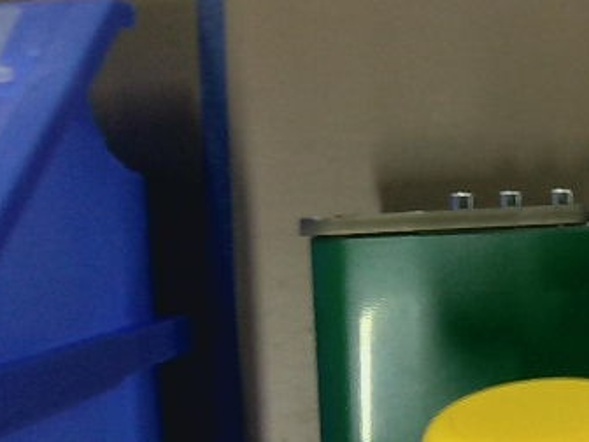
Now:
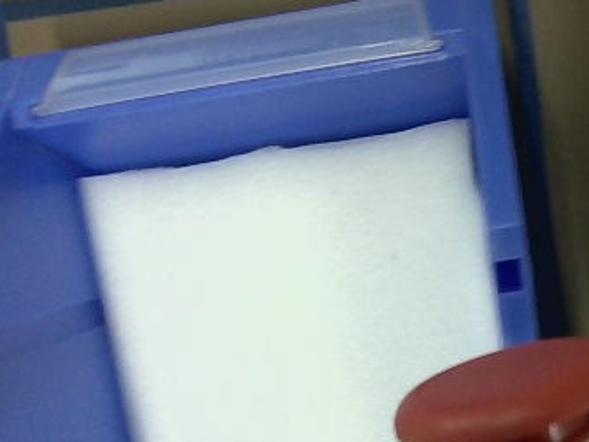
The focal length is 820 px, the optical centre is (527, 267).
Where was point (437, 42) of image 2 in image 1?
[5, 72]
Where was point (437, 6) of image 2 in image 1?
[31, 25]
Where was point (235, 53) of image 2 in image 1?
out of view
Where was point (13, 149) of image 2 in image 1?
out of view
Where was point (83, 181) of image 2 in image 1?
out of view
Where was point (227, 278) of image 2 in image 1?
out of view
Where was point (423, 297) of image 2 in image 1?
hidden
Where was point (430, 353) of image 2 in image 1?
out of view
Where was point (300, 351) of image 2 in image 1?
out of view
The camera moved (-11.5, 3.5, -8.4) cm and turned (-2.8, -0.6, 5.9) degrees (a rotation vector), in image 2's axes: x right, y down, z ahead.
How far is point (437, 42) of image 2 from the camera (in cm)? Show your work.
Same point in image 1: (5, 72)
Lens distortion: small
With the camera's turn undone = (5, 72) rotated by (2.8, 0.6, -5.9) degrees = (-8, 86)
Parallax in x = -8 - 437 = -445 px
Pixels from centre = -8 - 527 = -535 px
Depth = (focal length × move right - pixels from centre × move ahead) / parallax = (820 × (-11.5) - (-535) × (-8.4)) / (-445) = (-9430 - 4494) / (-445) = -13924 / (-445) = 31.3 cm
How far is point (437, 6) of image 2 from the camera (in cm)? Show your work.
Same point in image 1: (31, 25)
Lens distortion: small
With the camera's turn undone = (31, 25) rotated by (2.8, 0.6, -5.9) degrees = (11, 35)
Parallax in x = 11 - 437 = -426 px
Pixels from centre = 11 - 527 = -516 px
Depth = (focal length × move right - pixels from centre × move ahead) / parallax = (820 × (-11.5) - (-516) × (-8.4)) / (-426) = (-9430 - 4334.4) / (-426) = -13764.4 / (-426) = 32.3 cm
